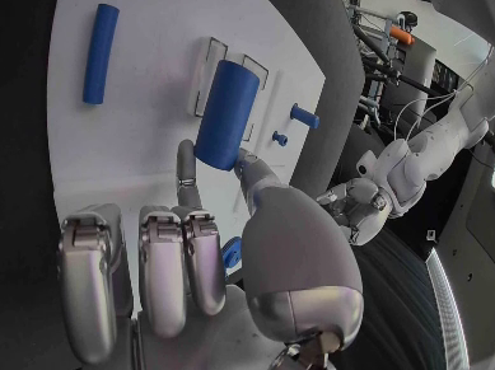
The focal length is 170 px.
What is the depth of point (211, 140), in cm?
11.7
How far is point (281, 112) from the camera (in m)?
0.23
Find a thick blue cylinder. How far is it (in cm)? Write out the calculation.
Location: (234, 88)
Edge pixels: (205, 109), (245, 121)
Apparent size = √((245 − 205)² + (121 − 109)²) = 42 px
Real size ≈ 2.9 cm
Depth = focal length × real size ÷ apparent size = 170 × 2.9 ÷ 42 = 11.7 cm
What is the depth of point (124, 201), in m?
0.14
